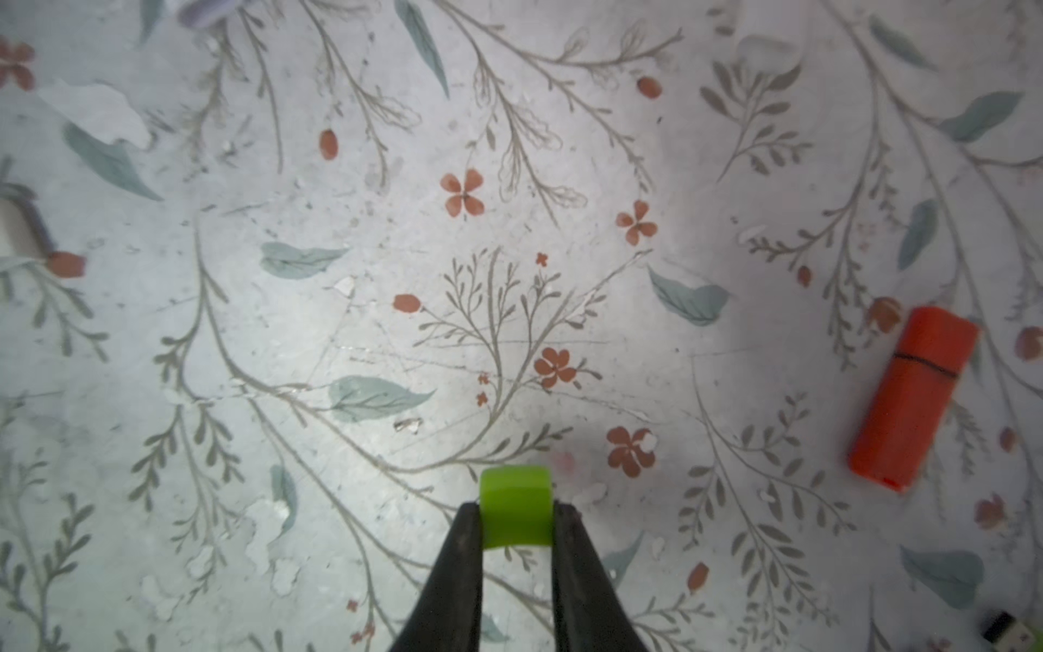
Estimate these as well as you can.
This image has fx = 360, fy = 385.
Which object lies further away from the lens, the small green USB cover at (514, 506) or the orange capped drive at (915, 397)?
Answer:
the orange capped drive
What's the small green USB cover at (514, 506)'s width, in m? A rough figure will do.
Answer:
approximately 0.02m
